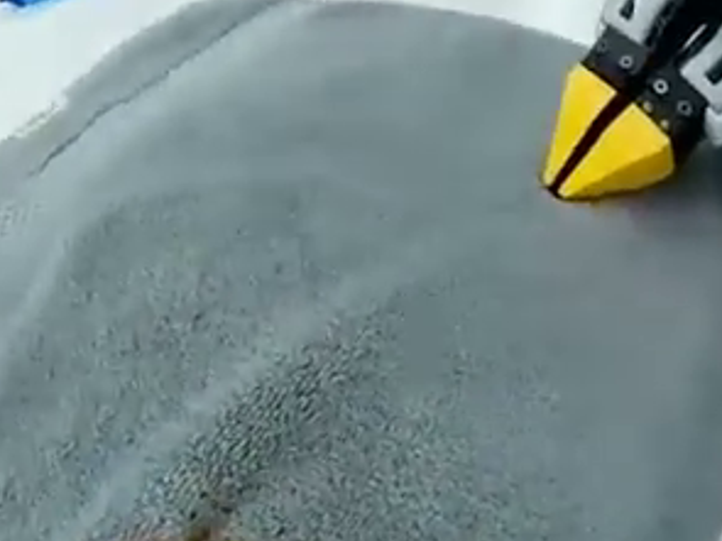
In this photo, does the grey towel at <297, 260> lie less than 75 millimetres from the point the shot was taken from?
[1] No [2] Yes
[1]
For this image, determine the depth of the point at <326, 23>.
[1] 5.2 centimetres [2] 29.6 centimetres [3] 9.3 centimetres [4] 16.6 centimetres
[2]
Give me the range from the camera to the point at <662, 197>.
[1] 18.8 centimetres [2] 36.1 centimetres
[1]
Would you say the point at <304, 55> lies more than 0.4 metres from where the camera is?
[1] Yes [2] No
[2]
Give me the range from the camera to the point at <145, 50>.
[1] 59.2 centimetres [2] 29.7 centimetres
[2]
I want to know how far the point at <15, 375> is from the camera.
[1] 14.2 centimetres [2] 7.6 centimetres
[1]
